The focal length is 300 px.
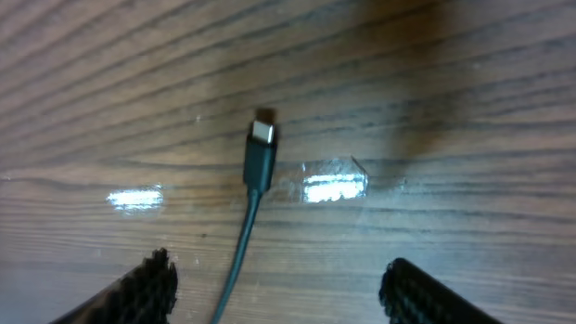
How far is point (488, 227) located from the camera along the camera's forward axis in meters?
0.11

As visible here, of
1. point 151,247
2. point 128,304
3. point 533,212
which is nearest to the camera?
point 128,304

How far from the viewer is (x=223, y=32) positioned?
96 millimetres

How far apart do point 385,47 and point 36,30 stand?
0.13 meters

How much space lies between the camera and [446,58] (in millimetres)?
85

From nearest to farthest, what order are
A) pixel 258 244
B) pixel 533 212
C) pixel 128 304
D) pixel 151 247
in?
pixel 128 304 → pixel 533 212 → pixel 258 244 → pixel 151 247

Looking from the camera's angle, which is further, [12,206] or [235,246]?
[12,206]

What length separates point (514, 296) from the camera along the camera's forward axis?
124 mm

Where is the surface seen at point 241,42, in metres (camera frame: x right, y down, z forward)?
(-0.015, -0.038, 0.096)

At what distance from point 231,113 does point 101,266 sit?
0.15 meters

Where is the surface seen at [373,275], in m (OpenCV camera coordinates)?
(0.039, 0.052, 0.137)

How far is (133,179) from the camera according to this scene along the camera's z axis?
14.2 cm

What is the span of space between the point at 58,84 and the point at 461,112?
5.98 inches

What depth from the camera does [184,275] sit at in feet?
0.57

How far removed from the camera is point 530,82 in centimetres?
8.3

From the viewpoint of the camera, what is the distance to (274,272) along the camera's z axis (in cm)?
15.2

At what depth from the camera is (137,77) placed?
0.11m

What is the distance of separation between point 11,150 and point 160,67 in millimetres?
110

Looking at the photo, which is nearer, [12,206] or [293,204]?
[293,204]

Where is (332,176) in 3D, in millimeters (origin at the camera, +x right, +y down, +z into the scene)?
(17, 6, 115)

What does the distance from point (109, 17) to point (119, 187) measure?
80 mm

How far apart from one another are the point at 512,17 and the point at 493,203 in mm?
61
